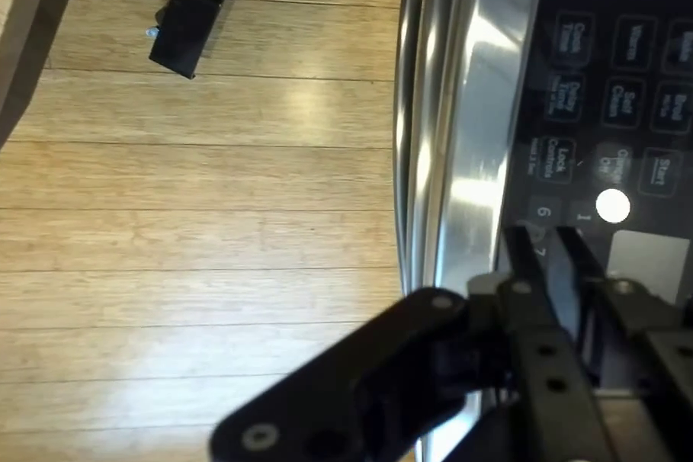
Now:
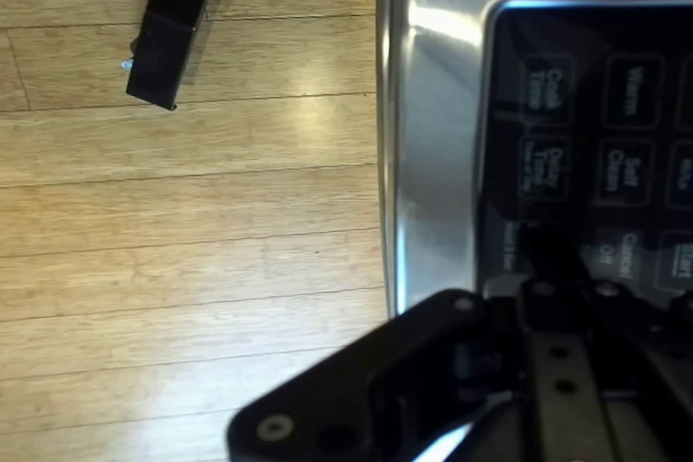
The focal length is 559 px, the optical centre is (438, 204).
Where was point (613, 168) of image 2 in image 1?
[615, 99]
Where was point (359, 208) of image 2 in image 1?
[356, 190]
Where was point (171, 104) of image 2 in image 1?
[191, 75]
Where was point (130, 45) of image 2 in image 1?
[156, 15]
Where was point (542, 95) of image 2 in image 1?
[569, 42]
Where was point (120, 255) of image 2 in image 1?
[122, 216]
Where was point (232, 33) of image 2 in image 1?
[252, 13]
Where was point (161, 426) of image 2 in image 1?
[144, 387]
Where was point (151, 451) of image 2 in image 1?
[131, 412]
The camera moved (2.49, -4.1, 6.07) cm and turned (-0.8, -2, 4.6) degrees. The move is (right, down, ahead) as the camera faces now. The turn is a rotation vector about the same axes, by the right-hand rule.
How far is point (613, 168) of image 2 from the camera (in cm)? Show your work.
In image 1: (615, 99)
Lens distortion: small
Without the rotation = (615, 99) rotated by (0.8, 2, -4.6) degrees = (628, 75)
Disparity in y = 75 - 168 = -93 px
Pixels from centre = 75 - 204 = -129 px
Depth = (focal length * move down - pixels from centre * move ahead) / disparity = (559 * (-4.1) - (-129) * 6.07) / (-93) = (-2291.9 - (-783.03)) / (-93) = -1508.87 / (-93) = 16.2 cm
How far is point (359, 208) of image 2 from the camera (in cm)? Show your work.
In image 1: (356, 190)
Lens distortion: small
Without the rotation = (356, 190) rotated by (0.8, 2, -4.6) degrees = (375, 188)
Disparity in y = 188 - 208 = -20 px
Pixels from centre = 188 - 204 = -16 px
Depth = (focal length * move down - pixels from centre * move ahead) / disparity = (559 * (-4.1) - (-16) * 6.07) / (-20) = (-2291.9 - (-97.12)) / (-20) = -2194.78 / (-20) = 109.7 cm
